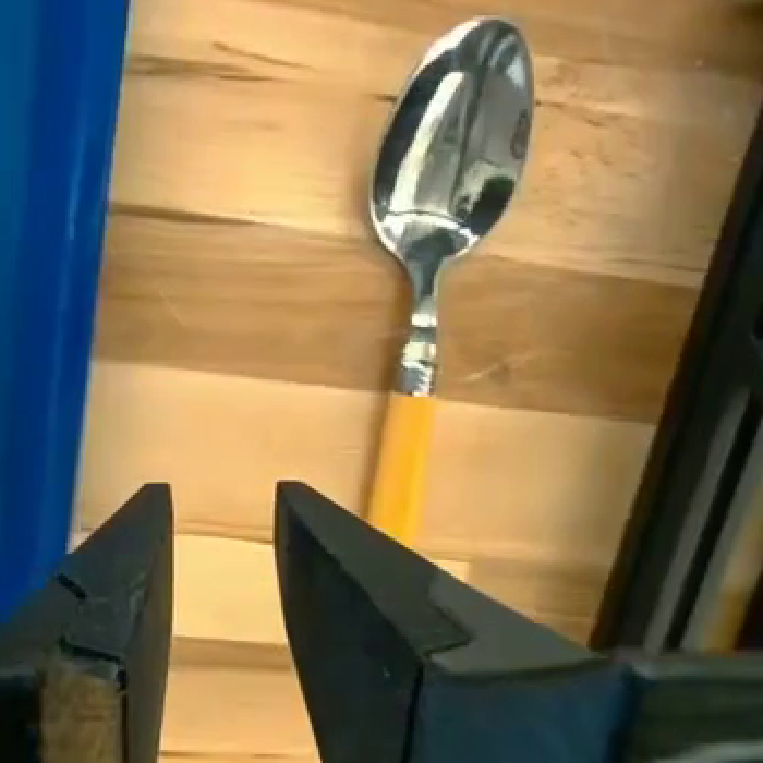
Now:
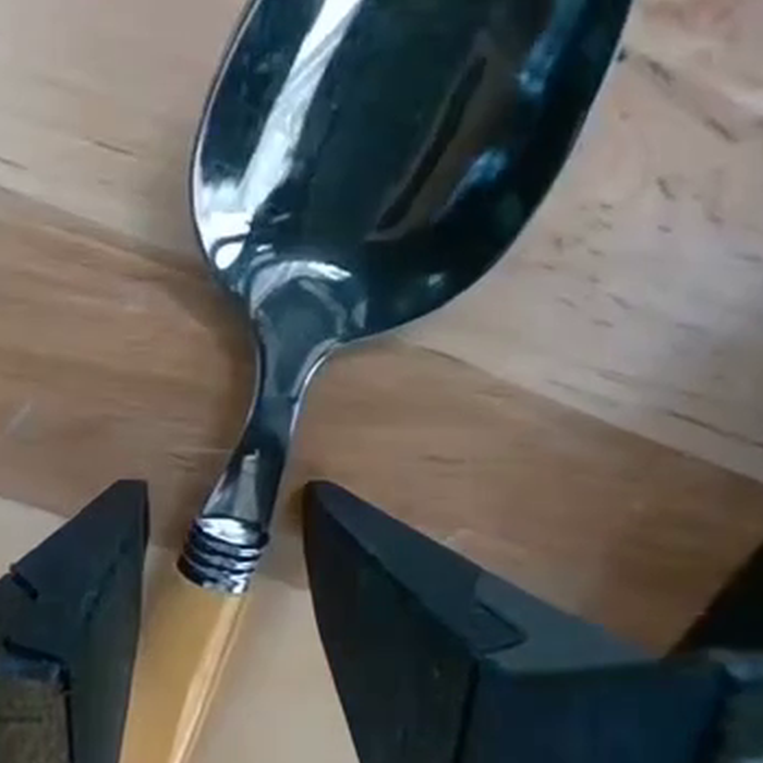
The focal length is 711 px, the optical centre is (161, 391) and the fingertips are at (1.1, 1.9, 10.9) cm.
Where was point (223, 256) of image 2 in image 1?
[387, 232]
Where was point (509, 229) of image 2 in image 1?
[512, 188]
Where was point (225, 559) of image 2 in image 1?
[419, 378]
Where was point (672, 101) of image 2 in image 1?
[567, 116]
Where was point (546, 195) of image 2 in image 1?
[523, 168]
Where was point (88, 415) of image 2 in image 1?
[332, 328]
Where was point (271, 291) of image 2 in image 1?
[412, 243]
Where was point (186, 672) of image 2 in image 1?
[412, 444]
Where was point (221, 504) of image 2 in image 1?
[409, 354]
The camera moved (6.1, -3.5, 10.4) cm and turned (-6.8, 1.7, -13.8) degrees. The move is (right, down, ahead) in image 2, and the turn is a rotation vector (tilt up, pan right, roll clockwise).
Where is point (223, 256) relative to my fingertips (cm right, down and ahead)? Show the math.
Match in image 1: (387, 232)
Lens distortion: small
Corrected for the turn = (387, 232) rotated by (6.8, -1.7, 13.8) degrees = (413, 202)
Shift in x = 413 - 223 = 190 px
Pixels from centre = 413 - 161 = 252 px
Depth = (focal length * move right - pixels from centre * move ahead) / shift = (711 * 6.1 - 252 * 10.4) / 190 = (4337.1 - 2620.8) / 190 = 1716.3 / 190 = 9.0 cm
Right of the camera = (x - centre x) * depth / focal length = (223 - 161) * 9.0 / 711 = 0.8 cm
Down from the camera = (y - centre y) * depth / focal length = (256 - 391) * 9.0 / 711 = -1.7 cm
From the fingertips = (right, down, depth) - fingertips = (0.8, -1.7, 9.0) - (1.1, 1.9, 10.9) = (-0.3, -3.6, -1.9) cm
Between the fingers? no
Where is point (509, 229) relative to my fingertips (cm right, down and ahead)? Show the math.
Match in image 1: (512, 188)
Lens distortion: small
Corrected for the turn = (512, 188) rotated by (6.8, -1.7, 13.8) degrees = (547, 189)
Shift in y = 189 - 229 = -40 px
Pixels from centre = 189 - 391 = -202 px
Depth = (focal length * move down - pixels from centre * move ahead) / shift = (711 * (-3.5) - (-202) * 10.4) / (-40) = (-2488.5 - (-2100.8)) / (-40) = -387.7 / (-40) = 9.7 cm
Right of the camera = (x - centre x) * depth / focal length = (509 - 161) * 9.7 / 711 = 4.7 cm
Down from the camera = (y - centre y) * depth / focal length = (229 - 391) * 9.7 / 711 = -2.2 cm
From the fingertips = (right, down, depth) - fingertips = (4.7, -2.2, 9.7) - (1.1, 1.9, 10.9) = (3.6, -4.1, -1.2) cm
Between the fingers? no
